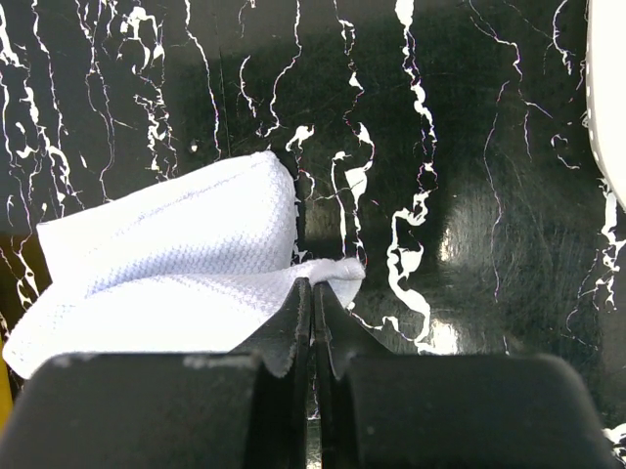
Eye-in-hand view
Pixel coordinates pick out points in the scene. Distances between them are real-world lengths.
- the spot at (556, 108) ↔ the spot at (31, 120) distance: 15.2 inches
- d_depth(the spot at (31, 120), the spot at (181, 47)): 1.8 inches
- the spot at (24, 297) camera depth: 13.6 inches
